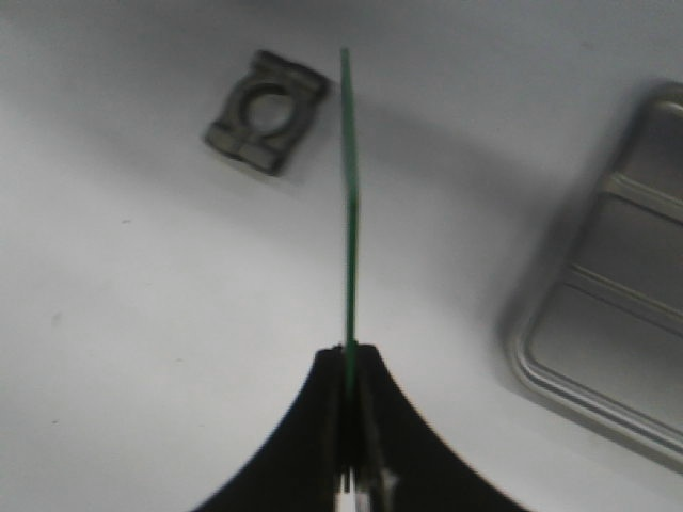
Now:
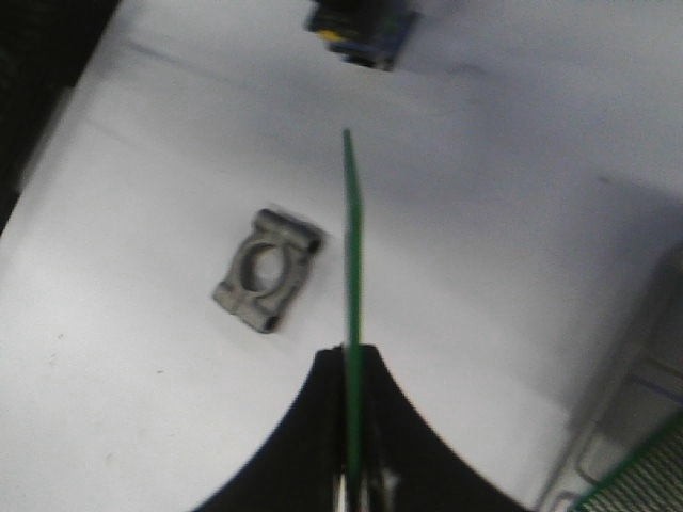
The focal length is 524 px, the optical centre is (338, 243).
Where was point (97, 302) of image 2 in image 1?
[27, 151]
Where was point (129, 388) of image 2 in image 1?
[86, 242]
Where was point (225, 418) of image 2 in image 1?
[221, 261]
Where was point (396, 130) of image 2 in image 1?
out of view
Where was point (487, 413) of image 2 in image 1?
[494, 232]
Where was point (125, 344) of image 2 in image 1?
[75, 195]
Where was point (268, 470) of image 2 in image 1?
on the gripper
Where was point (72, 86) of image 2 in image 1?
out of view
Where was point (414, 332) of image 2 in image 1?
[426, 170]
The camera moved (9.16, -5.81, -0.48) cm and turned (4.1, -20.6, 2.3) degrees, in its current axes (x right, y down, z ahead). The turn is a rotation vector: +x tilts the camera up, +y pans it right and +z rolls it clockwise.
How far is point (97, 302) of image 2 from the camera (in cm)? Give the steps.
Match in image 1: (27, 151)
Lens distortion: small
Without the rotation = (27, 151) rotated by (-4.1, 20.6, -2.3) degrees = (244, 206)
Disparity in x = 244 - 97 = 147 px
Pixels from centre = 244 - 338 = -94 px
Depth = (focal length * move right - pixels from centre * move ahead) / disparity = (524 * 9.16 - (-94) * (-0.48)) / 147 = (4799.84 - 45.12) / 147 = 4754.72 / 147 = 32.3 cm
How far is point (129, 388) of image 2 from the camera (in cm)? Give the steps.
Match in image 1: (86, 242)
Lens distortion: small
Without the rotation = (86, 242) rotated by (-4.1, 20.6, -2.3) degrees = (292, 284)
Disparity in x = 292 - 129 = 163 px
Pixels from centre = 292 - 338 = -46 px
Depth = (focal length * move right - pixels from centre * move ahead) / disparity = (524 * 9.16 - (-46) * (-0.48)) / 163 = (4799.84 - 22.08) / 163 = 4777.76 / 163 = 29.3 cm
